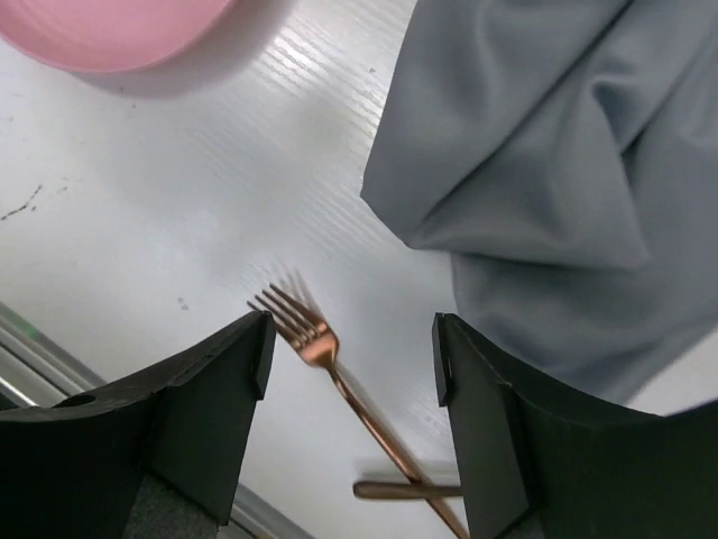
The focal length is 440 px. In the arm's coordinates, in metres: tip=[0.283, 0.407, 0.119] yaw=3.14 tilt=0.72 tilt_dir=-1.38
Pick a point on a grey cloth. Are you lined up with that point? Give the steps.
Grey cloth: pixel (544, 151)
Going straight down, the gripper lands at: (390, 270)
Offset right in the image ≈ 0.073 m
Offset up in the image ≈ 0.062 m
Image right, in the arm's axes = (cos(yaw), sin(yaw)) = (cos(3.14), sin(3.14)) = (-1.000, 0.002)
Image up, in the arm's axes = (-sin(yaw), cos(yaw)) = (-0.002, -1.000)
Move = offset right × image right + offset up × image up = 0.073 × (-1.000, 0.002) + 0.062 × (-0.002, -1.000) = (-0.073, -0.062) m
Target = tip + move = (0.283, 0.407) + (-0.073, -0.062) = (0.210, 0.345) m
Distance to move = √((-0.073)² + (-0.062)²) = 0.096 m
Lined up (within 0.02 m)? 0.096 ≥ 0.02, so no
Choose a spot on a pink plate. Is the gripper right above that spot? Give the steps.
Pink plate: pixel (91, 36)
Going straight down, the gripper lands at: (390, 270)
Offset right in the image ≈ -0.169 m
Offset up in the image ≈ 0.131 m
Image right, in the arm's axes = (cos(yaw), sin(yaw)) = (cos(3.14), sin(3.14)) = (-1.000, 0.002)
Image up, in the arm's axes = (-sin(yaw), cos(yaw)) = (-0.002, -1.000)
Move = offset right × image right + offset up × image up = -0.169 × (-1.000, 0.002) + 0.131 × (-0.002, -1.000) = (0.169, -0.131) m
Target = tip + move = (0.283, 0.407) + (0.169, -0.131) = (0.452, 0.276) m
Distance to move = √(0.169² + (-0.131)²) = 0.214 m
Lined up (within 0.02 m)? 0.214 ≥ 0.02, so no
